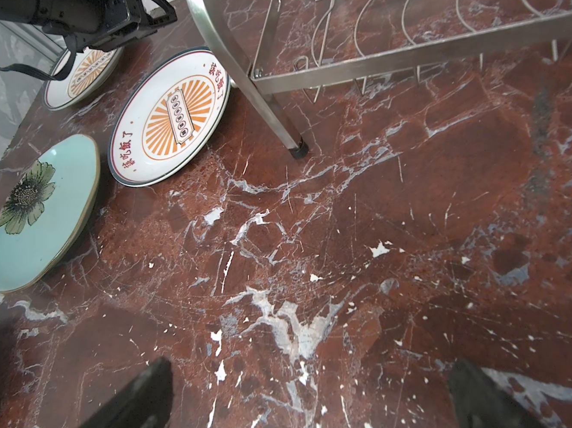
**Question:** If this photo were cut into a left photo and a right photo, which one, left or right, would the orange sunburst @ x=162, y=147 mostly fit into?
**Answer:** left

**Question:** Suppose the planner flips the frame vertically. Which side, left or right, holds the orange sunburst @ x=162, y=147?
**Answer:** left

